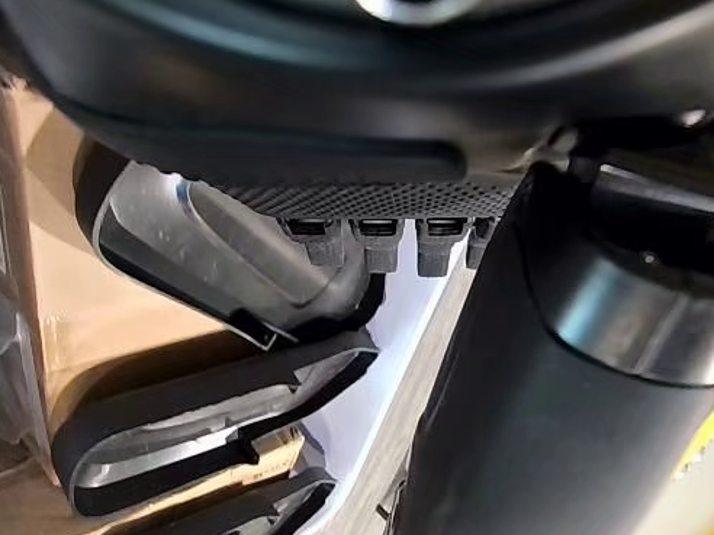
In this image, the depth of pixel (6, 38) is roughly 7 cm.
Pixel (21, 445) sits 39 cm from the camera.
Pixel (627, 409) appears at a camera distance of 5 cm.
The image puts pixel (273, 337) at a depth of 39 cm.
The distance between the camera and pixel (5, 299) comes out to 32 cm.
